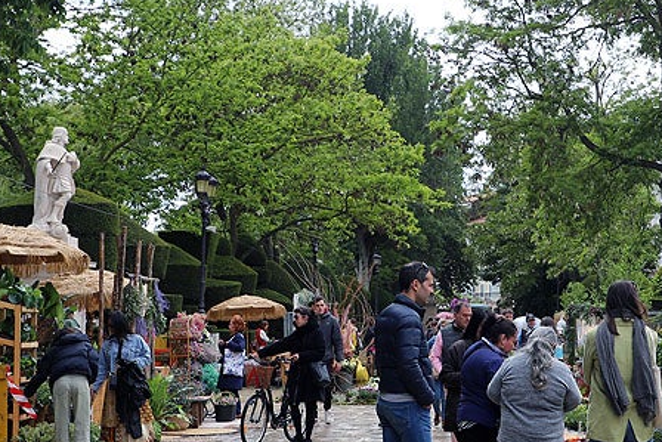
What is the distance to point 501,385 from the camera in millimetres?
9725

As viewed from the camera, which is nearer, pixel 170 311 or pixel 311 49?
pixel 170 311

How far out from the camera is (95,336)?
68.0 ft

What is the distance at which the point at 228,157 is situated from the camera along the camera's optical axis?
39118 mm

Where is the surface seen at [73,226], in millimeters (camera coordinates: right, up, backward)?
(-6026, -137, -31935)

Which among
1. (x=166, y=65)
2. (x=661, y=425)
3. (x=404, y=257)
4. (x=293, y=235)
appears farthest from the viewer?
(x=404, y=257)

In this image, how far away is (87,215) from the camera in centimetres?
3193

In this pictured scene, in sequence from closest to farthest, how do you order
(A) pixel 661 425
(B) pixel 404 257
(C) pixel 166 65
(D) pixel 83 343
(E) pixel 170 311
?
(A) pixel 661 425
(D) pixel 83 343
(E) pixel 170 311
(C) pixel 166 65
(B) pixel 404 257

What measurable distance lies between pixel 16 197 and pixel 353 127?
10.9m

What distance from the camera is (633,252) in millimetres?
42223

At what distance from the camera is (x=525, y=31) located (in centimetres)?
2980

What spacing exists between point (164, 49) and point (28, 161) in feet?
16.0

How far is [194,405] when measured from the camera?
21.7m

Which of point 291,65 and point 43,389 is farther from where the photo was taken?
point 291,65

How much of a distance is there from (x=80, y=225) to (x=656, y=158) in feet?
44.3

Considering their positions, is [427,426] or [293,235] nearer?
[427,426]

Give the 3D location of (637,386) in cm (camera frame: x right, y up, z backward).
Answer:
(196, -106, -838)

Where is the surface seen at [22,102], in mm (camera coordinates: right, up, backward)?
(-8276, 3195, -36785)

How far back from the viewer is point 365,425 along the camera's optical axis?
22.4 metres

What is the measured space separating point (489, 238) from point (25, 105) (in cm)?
2686

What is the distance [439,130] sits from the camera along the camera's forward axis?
1320 inches

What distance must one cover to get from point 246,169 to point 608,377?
3178cm

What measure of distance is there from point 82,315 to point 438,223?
3886 centimetres
